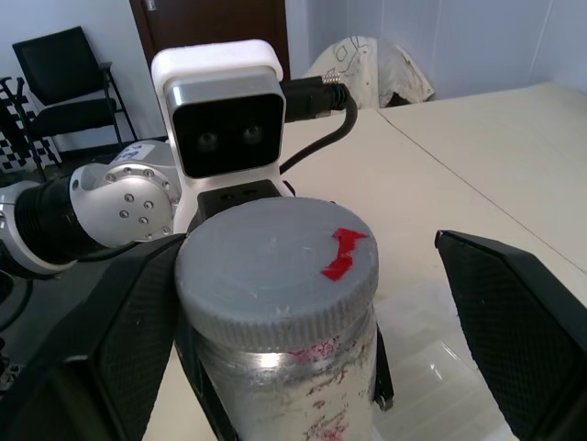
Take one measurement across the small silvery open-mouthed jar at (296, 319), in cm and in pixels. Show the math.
Actual span ≈ 4.2 cm
Endpoints: (189, 319), (374, 319)
Apparent span = 374 - 189 = 185 px
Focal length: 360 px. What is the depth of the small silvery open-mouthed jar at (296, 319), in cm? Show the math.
Depth = focal length × actual span / apparent span = 360 × 4.2 / 185 = 8.2 cm
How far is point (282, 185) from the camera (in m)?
0.17
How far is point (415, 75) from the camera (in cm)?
110.4
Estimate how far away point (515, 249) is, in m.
0.08
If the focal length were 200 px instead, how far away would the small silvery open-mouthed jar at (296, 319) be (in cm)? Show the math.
Depth = focal length × actual span / apparent span = 200 × 4.2 / 185 = 4.5 cm
